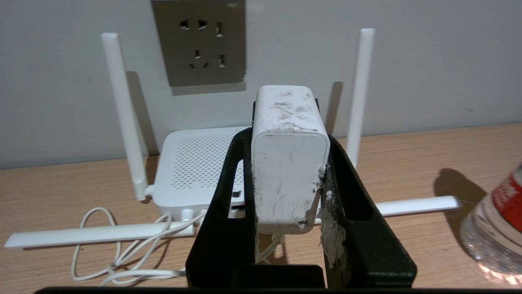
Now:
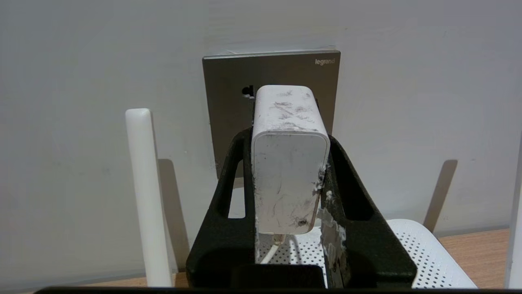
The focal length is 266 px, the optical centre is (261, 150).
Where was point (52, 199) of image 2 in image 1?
[54, 98]
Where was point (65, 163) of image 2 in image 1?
[61, 72]
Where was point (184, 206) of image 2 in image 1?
[149, 108]
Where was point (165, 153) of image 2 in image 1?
[131, 66]
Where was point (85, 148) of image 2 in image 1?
[74, 61]
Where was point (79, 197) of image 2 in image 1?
[73, 97]
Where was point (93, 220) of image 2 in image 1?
[84, 115]
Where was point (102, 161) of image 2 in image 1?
[87, 71]
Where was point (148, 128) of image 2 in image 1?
[116, 47]
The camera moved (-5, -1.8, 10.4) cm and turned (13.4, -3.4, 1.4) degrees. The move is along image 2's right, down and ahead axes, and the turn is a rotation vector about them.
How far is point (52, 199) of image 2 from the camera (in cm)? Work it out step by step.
In image 1: (54, 98)
Lens distortion: small
Corrected for the turn = (54, 98) rotated by (-13.4, 3.4, -1.4) degrees = (81, 166)
Parallax in y = 166 - 199 = -33 px
Pixels from centre = 166 - 150 = 16 px
Depth = (focal length × move down - pixels from centre × move ahead) / parallax = (266 × (-1.8) - 16 × 10.4) / (-33) = (-478.8 - 166.4) / (-33) = -645.2 / (-33) = 19.6 cm
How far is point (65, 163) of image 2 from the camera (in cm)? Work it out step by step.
In image 1: (61, 72)
Lens distortion: small
Corrected for the turn = (61, 72) rotated by (-13.4, 3.4, -1.4) degrees = (90, 142)
Parallax in x = 90 - 65 = 25 px
Pixels from centre = 90 - 261 = -171 px
Depth = (focal length × move right - pixels from centre × move ahead) / parallax = (266 × (-5) - (-171) × 10.4) / 25 = (-1330 - (-1778.4)) / 25 = 448.4 / 25 = 17.9 cm
